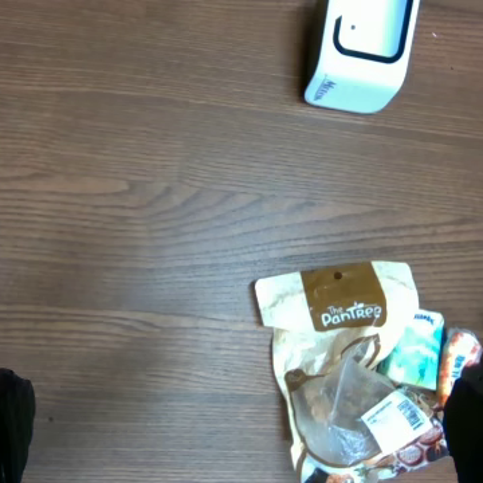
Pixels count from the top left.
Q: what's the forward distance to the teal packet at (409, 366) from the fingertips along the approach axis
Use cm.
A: Roughly 24.9 cm ahead of the tips.
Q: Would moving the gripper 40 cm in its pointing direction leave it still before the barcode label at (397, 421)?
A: no
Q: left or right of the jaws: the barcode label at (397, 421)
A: Looks like right.
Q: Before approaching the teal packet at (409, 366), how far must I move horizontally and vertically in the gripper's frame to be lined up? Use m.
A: The in-plane displacement from the gripper axis to the teal packet at (409, 366) amounts to 0.168 m right and 0.216 m down.
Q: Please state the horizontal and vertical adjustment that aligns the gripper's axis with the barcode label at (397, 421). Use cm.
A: It's 14.0 cm right and 22.6 cm down in the gripper's frame.
